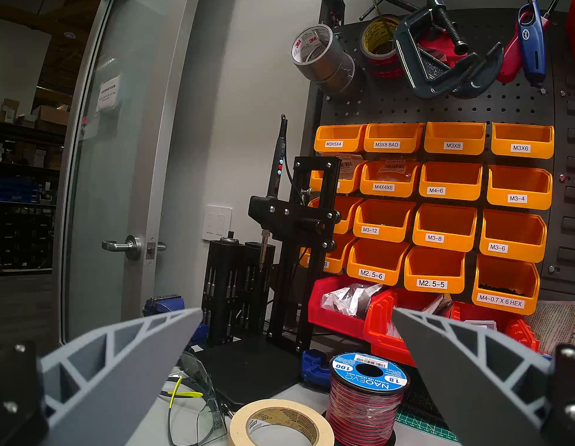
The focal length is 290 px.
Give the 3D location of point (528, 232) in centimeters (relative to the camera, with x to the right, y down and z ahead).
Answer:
(36.7, 1.3, 38.8)

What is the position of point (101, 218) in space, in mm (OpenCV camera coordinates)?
(-826, -22, 1221)

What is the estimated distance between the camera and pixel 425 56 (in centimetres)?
40.9

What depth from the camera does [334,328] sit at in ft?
1.399

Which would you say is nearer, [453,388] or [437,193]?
[453,388]

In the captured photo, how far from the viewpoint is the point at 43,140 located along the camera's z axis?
3255 mm

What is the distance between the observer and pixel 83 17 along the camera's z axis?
133.75 inches

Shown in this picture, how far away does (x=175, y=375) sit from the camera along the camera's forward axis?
38.5 centimetres

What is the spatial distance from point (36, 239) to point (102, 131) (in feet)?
9.544

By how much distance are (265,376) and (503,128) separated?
1.775ft

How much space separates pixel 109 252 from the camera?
1.162 meters

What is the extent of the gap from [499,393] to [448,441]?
38.7 cm

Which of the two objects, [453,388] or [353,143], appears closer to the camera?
[453,388]

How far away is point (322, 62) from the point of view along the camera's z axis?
491 mm

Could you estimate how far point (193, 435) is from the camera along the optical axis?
0.285 m

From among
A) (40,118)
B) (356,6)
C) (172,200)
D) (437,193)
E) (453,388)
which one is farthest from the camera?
(40,118)

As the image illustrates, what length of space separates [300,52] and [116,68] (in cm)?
119.2

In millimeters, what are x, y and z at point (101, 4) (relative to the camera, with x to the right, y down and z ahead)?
(-1113, -1307, 1449)

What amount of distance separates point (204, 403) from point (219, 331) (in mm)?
156

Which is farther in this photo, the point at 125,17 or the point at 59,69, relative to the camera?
the point at 59,69

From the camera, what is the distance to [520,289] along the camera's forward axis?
39.0 cm

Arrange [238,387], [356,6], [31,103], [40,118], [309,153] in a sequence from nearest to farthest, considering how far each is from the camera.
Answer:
1. [238,387]
2. [309,153]
3. [356,6]
4. [40,118]
5. [31,103]

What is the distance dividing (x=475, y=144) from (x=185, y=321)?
1.566 ft
